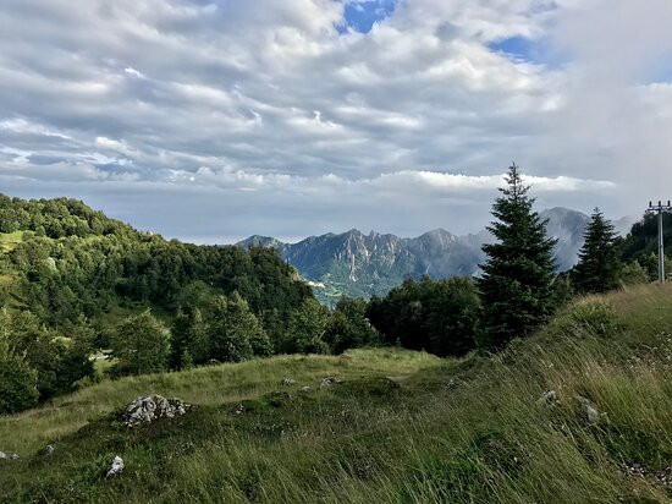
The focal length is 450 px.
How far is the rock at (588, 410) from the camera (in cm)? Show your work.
Endpoints: (581, 395), (595, 423)
Actual size ≈ 30.7 cm
Apparent size = √((595 - 581)² + (423 - 395)²) = 31 px
Distance = focal length × actual size / apparent size = 450 × 30.7 / 31 = 445.6 cm
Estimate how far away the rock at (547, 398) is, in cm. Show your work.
Endpoints: (537, 401), (558, 396)
Actual size ≈ 24.5 cm
Apparent size = √((558 - 537)² + (401 - 396)²) = 22 px
Distance = focal length × actual size / apparent size = 450 × 24.5 / 22 = 501.1 cm
